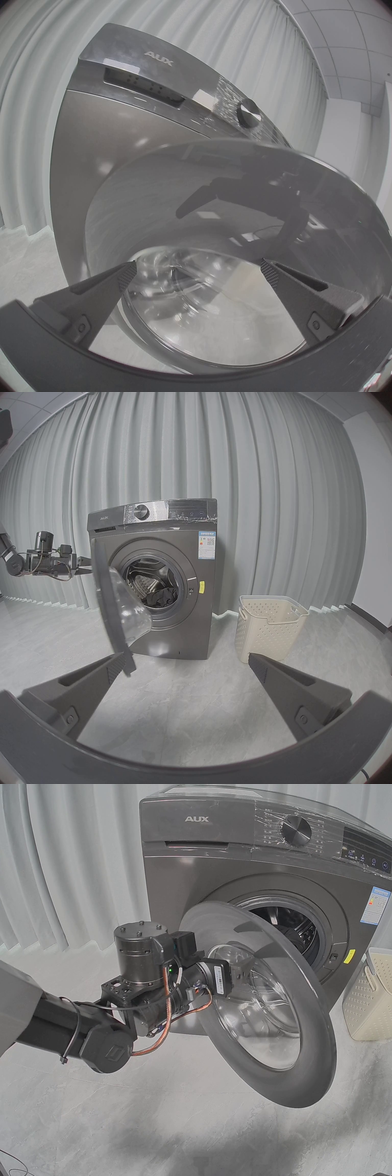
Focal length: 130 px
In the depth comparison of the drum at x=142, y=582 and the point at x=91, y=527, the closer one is the point at x=91, y=527.
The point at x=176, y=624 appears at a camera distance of 25.6in.
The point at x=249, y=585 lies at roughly 46.1in from the camera.
